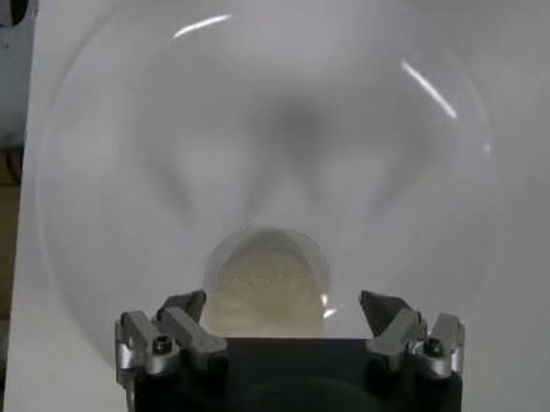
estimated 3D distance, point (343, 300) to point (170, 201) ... 146 mm.
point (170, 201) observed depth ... 292 mm.
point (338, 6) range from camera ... 286 mm.
